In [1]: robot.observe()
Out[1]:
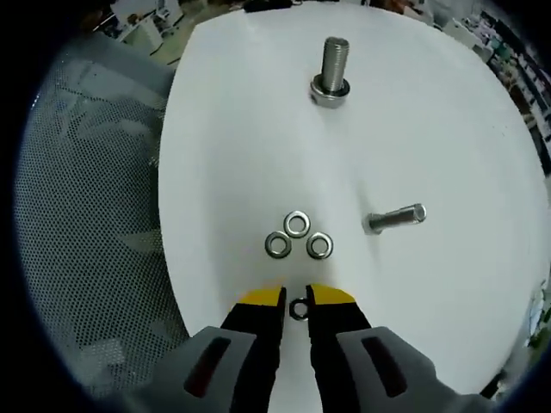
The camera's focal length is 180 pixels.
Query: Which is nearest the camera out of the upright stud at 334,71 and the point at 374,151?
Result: upright stud at 334,71
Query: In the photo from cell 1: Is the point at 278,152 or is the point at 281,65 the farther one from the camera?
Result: point at 281,65
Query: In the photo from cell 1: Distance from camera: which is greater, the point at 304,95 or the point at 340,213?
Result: point at 304,95
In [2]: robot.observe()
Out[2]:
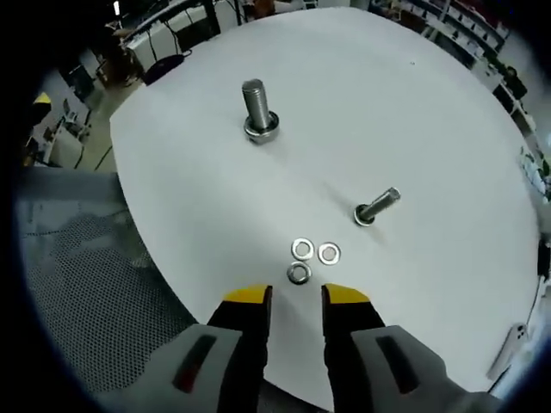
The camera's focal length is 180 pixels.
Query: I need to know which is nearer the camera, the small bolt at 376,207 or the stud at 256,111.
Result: small bolt
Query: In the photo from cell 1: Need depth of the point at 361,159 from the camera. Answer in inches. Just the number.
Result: 5.5
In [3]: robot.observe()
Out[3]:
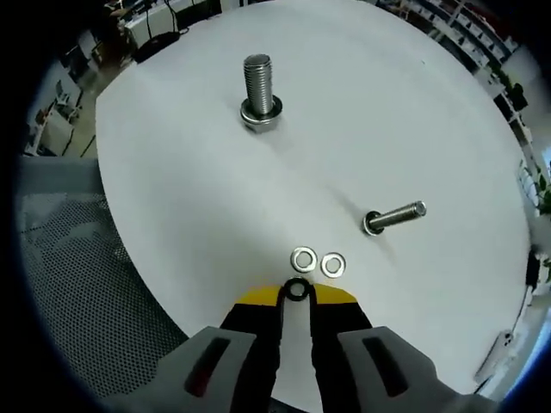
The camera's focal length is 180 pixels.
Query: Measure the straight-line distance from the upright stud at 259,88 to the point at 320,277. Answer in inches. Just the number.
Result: 5.7
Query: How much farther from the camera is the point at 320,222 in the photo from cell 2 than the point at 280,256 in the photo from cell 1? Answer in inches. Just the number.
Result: 1.1
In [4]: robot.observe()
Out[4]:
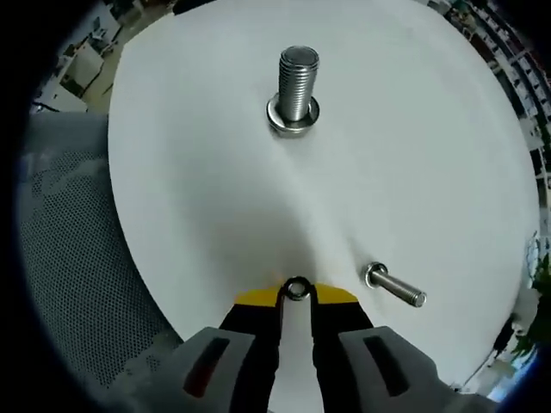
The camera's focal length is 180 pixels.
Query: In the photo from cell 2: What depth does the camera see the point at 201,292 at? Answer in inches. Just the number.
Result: 5.5
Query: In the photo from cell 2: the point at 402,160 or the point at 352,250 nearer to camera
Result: point at 352,250
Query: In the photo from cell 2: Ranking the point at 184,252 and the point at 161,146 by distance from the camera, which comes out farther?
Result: point at 161,146
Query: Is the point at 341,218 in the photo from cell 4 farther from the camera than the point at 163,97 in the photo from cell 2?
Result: no
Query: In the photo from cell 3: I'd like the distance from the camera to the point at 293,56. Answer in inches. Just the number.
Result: 7.3
